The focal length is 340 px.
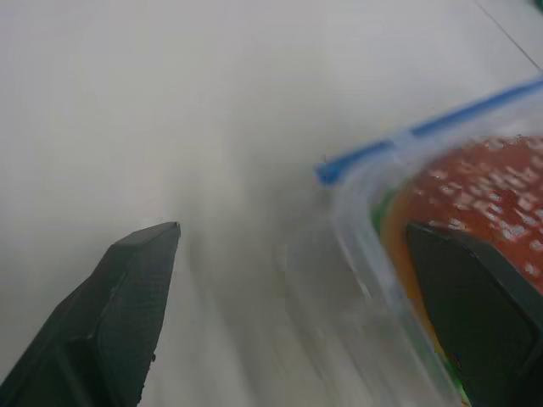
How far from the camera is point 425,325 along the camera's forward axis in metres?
0.104

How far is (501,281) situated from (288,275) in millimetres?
70

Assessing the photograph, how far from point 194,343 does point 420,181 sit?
9.3 centimetres

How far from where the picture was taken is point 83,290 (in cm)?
6.2

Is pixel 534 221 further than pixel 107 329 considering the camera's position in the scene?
Yes

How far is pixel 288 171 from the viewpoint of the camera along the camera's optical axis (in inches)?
5.32

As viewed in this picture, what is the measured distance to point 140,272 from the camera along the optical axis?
0.072 meters

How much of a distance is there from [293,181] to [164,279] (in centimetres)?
6.6

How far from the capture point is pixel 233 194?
0.414ft

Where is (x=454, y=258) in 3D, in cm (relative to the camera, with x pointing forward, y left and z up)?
(7.6, -4.2, -1.2)

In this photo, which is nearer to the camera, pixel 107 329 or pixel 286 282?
pixel 107 329

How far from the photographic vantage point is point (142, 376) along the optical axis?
7.1 cm

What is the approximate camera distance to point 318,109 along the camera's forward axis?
0.496 feet

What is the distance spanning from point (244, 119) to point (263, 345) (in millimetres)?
88

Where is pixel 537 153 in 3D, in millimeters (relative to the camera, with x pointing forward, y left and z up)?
(115, -92, 18)

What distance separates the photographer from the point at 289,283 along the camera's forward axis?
119 mm

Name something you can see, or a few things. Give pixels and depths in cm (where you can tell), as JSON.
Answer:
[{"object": "food container", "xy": [399, 212]}, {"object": "burger", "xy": [475, 203], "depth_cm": 11.0}]
